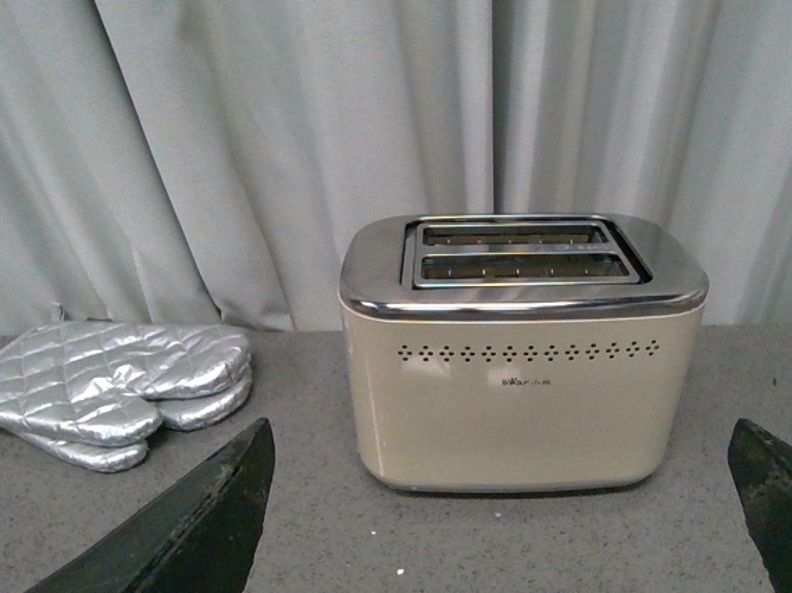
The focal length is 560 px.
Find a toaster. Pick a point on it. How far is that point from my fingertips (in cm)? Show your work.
Where the fingertips would meet: pixel (488, 433), depth ≈ 10.0 cm
Toaster: pixel (520, 345), depth ≈ 34.8 cm
Forward = object depth - fingertip depth = 34.8 - 10.0 = 24.8 cm
Right of the fingertips ≈ 3.9 cm
Down from the fingertips ≈ 0.0 cm
Total distance = sqrt(forward^2 + right^2 + down^2) = sqrt(24.8^2 + 3.9^2 + 0.0^2) = 25.1 cm
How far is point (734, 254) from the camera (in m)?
0.617
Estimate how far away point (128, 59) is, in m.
0.463
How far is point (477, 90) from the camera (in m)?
0.511
